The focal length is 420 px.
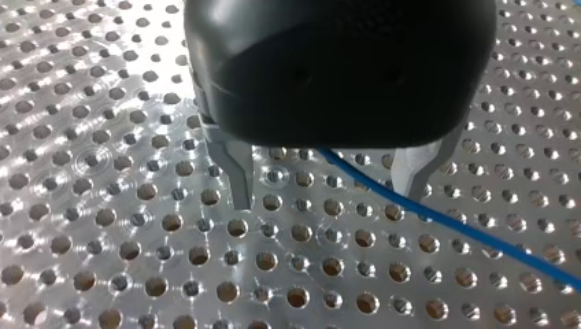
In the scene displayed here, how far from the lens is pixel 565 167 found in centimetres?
21.3

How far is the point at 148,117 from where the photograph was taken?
0.212 m

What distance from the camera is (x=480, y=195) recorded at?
203mm

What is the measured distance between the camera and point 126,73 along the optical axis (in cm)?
22.6

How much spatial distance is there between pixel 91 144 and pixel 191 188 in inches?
2.16

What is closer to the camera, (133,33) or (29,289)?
(29,289)

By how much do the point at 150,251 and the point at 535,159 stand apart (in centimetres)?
19.2

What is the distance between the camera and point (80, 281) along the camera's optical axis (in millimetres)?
167

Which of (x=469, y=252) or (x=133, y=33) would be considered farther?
(x=133, y=33)

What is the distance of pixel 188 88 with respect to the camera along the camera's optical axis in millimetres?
223

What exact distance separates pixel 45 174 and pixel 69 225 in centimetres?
3.0

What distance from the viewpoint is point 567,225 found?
195 millimetres

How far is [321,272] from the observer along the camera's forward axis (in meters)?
0.175

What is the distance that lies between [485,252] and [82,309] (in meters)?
0.169

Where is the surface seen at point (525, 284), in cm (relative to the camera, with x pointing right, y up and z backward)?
(9.9, -4.6, -17.9)

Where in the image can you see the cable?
(437, 217)

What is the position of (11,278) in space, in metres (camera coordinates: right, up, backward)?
(-0.113, -0.040, -0.166)

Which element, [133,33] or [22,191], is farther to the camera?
[133,33]
